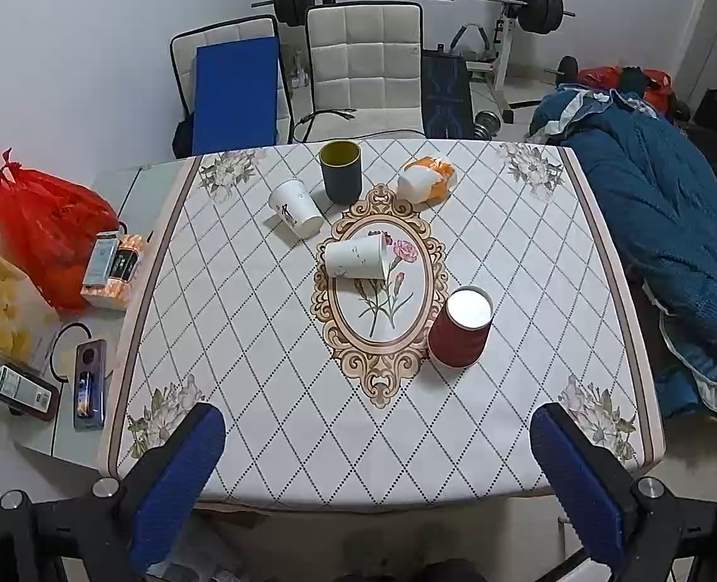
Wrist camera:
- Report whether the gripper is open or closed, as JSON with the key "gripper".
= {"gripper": "open"}
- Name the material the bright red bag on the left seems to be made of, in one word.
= Plastic
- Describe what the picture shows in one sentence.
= Two blue-padded gripper fingers reach over a table with a patterned white cover and several cups on it, with chairs, weights and a blue quilted cover around it.
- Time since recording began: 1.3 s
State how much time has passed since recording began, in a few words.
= 1.3 seconds
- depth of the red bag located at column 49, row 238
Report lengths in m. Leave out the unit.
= 0.538
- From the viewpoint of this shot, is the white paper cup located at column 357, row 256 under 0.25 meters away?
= no
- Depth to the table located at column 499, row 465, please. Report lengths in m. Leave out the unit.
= 0.457
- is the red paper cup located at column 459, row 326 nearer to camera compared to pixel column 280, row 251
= yes
